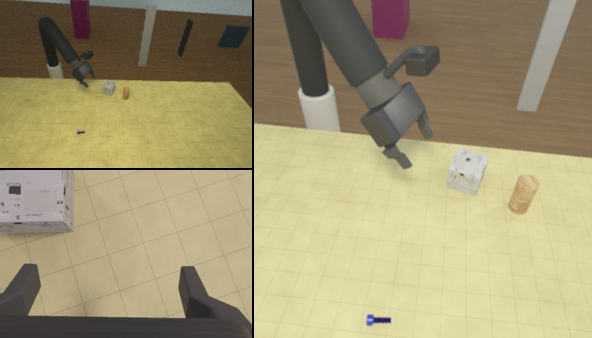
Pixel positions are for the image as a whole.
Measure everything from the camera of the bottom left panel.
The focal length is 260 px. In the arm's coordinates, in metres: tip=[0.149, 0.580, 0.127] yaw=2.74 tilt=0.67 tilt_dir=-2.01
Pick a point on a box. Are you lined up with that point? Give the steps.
Box: pixel (27, 191)
Where the gripper would land if lowered straight down: (112, 276)
Error right in the image: about -0.072 m
Error up in the image: about 0.069 m
Image right, in the arm's axes = (cos(yaw), sin(yaw)) = (cos(2.74), sin(2.74)) = (-0.920, 0.391)
Image up, in the arm's axes = (-sin(yaw), cos(yaw)) = (-0.391, -0.920)
Move = error right * image right + error up * image up = -0.072 * (-0.920, 0.391) + 0.069 * (-0.391, -0.920) = (0.039, -0.092) m
Target = tip + move = (0.149, 0.580) + (0.039, -0.092) = (0.188, 0.488) m
Distance to move = sqrt(0.039^2 + (-0.092)^2) = 0.100 m
Lined up (within 0.02 m)? 0.100 >= 0.02, so no
